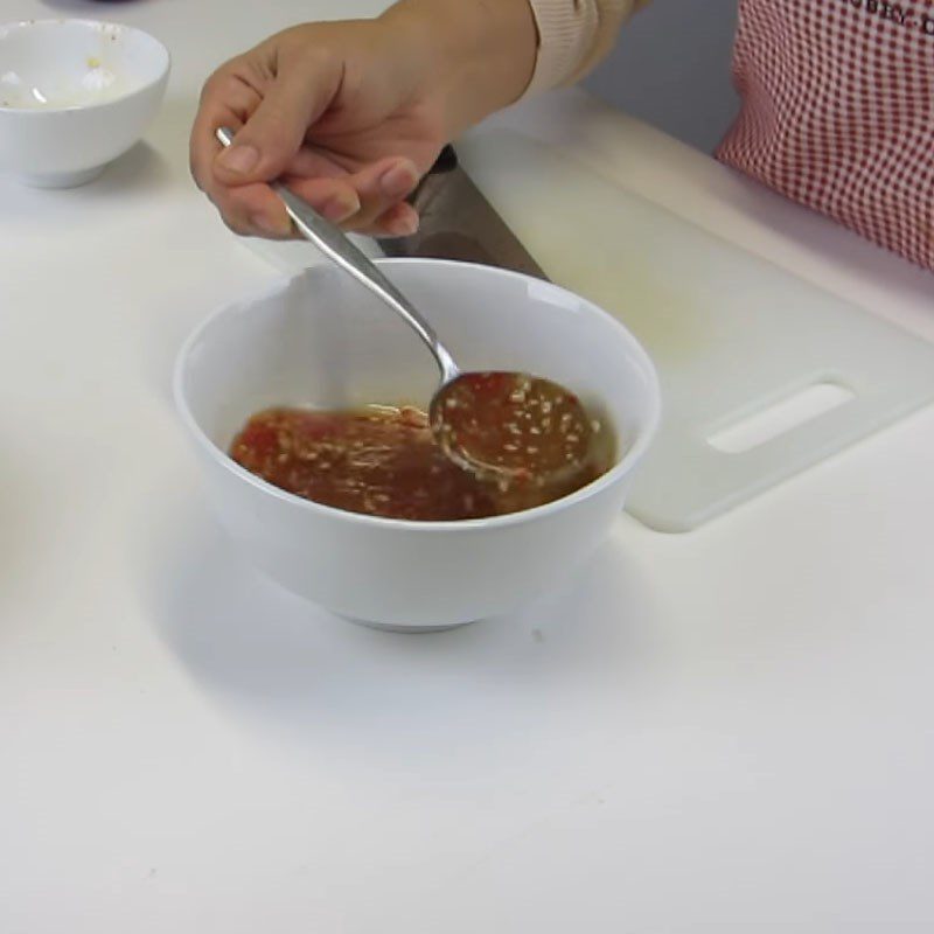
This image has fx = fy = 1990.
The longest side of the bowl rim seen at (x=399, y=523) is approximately 0.138 m.
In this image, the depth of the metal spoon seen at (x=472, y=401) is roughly 0.644 m.
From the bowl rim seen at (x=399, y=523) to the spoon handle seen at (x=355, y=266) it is 0.127 m.
